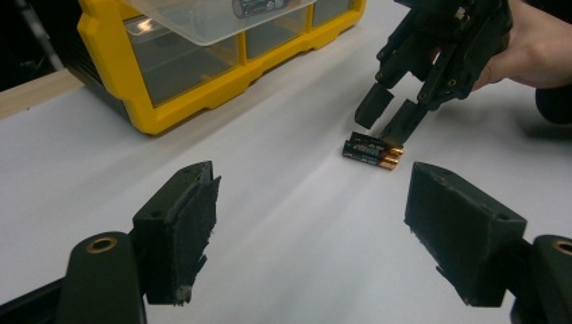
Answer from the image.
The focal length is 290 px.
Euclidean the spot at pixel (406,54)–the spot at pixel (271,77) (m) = 0.163
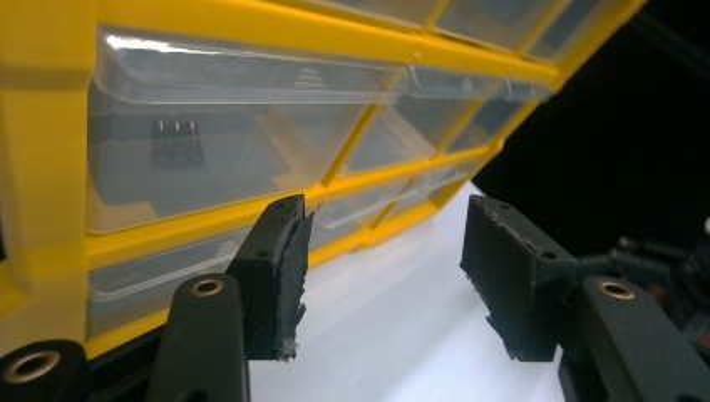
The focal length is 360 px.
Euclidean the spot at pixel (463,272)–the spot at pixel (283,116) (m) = 0.341
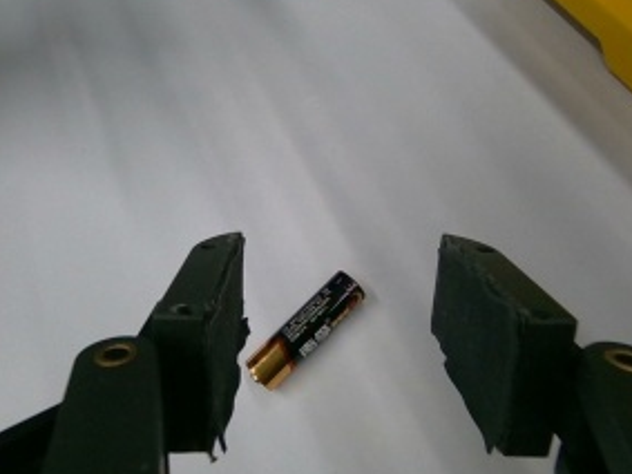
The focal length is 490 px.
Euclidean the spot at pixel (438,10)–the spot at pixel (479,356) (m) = 0.208
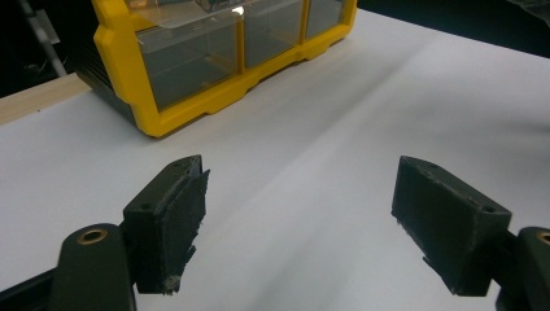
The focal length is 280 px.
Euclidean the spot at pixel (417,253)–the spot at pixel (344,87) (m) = 0.235
